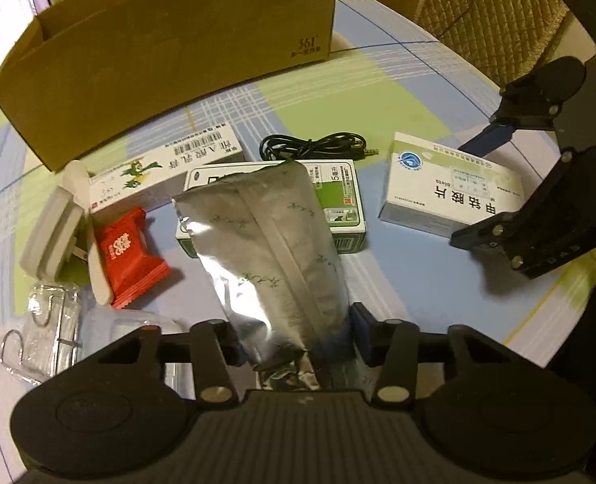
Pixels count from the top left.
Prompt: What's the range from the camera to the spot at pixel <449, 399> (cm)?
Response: 5.4

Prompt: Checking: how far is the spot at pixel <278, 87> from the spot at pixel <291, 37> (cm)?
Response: 5.6

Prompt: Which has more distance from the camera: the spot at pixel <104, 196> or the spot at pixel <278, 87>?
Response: spot at pixel <278, 87>

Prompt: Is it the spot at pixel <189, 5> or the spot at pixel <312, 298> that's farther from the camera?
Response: spot at pixel <189, 5>

